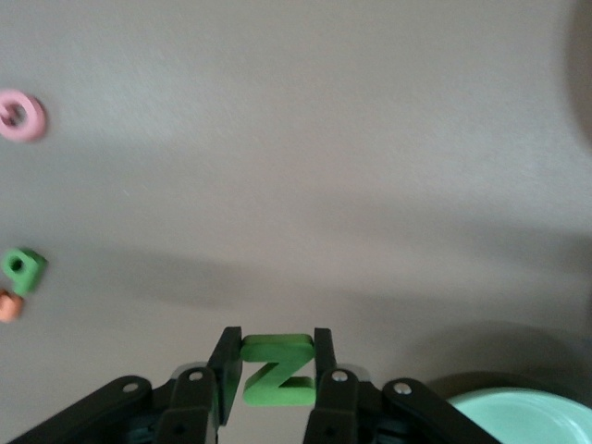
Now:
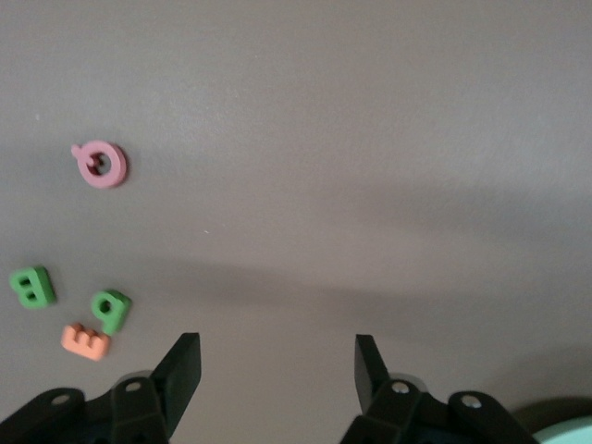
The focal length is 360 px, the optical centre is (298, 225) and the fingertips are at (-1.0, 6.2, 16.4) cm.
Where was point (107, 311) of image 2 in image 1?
[18, 270]
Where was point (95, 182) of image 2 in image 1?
[10, 134]
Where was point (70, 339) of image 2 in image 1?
out of view
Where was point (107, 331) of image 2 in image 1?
[19, 292]
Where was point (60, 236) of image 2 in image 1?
out of view
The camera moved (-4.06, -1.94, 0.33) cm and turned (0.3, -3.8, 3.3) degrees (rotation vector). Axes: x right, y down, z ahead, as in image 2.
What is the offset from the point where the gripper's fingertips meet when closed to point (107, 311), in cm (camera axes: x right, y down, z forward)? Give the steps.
Same point in image 1: (18, 270)
Lens distortion: small
With the camera's turn undone = (18, 270) rotated by (-0.3, 3.8, -3.3) degrees = (57, 284)
Shift in x = 57 - 107 = -50 px
Pixels from centre = 57 - 298 = -241 px
Depth = (focal length * move right - pixels from centre * move ahead) / shift = (360 * (-4.06) - (-241) * 0.33) / (-50) = (-1461.6 - (-79.53)) / (-50) = -1382.07 / (-50) = 27.6 cm
Right of the camera ≈ -14.9 cm
Down from the camera ≈ 6.6 cm
From the fingertips = (right, down, depth) - fingertips = (-14.9, 6.6, 27.6) - (-1.0, 6.2, 16.4) = (-13.9, 0.4, 11.2) cm
Would the fingertips close on that exact spot? no
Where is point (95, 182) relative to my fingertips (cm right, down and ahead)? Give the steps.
Same point in image 1: (10, 134)
Lens distortion: small
With the camera's turn undone = (10, 134) rotated by (-0.3, 3.8, -3.3) degrees = (43, 156)
Shift in x = 43 - 95 = -52 px
Pixels from centre = 43 - 298 = -255 px
Depth = (focal length * move right - pixels from centre * move ahead) / shift = (360 * (-4.06) - (-255) * 0.33) / (-52) = (-1461.6 - (-84.15)) / (-52) = -1377.45 / (-52) = 26.5 cm
Right of the camera ≈ -15.1 cm
Down from the camera ≈ -3.2 cm
From the fingertips = (right, down, depth) - fingertips = (-15.1, -3.2, 26.5) - (-1.0, 6.2, 16.4) = (-14.1, -9.4, 10.1) cm
Would the fingertips close on that exact spot? no
